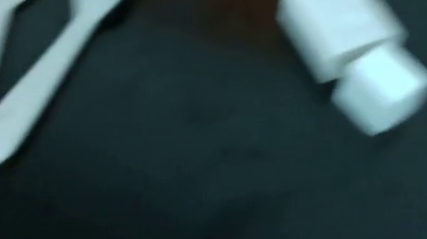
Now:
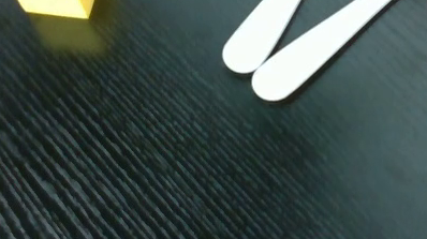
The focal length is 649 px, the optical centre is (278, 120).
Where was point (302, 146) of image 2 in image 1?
[43, 199]
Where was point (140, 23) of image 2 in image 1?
out of view
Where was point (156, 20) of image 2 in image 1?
out of view
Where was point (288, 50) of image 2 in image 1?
[1, 113]
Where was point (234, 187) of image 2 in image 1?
out of view
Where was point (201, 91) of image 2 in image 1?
out of view
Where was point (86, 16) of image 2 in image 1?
out of view
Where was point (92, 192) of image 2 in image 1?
out of view
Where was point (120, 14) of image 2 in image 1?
out of view
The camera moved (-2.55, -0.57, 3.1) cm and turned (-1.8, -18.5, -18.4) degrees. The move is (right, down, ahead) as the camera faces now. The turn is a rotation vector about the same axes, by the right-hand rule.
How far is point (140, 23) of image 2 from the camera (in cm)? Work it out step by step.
Same point in image 1: out of view, so can't triangulate
Depth ≈ 35.0 cm
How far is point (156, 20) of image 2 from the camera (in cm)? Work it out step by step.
Same point in image 1: out of view, so can't triangulate
Depth ≈ 35.1 cm
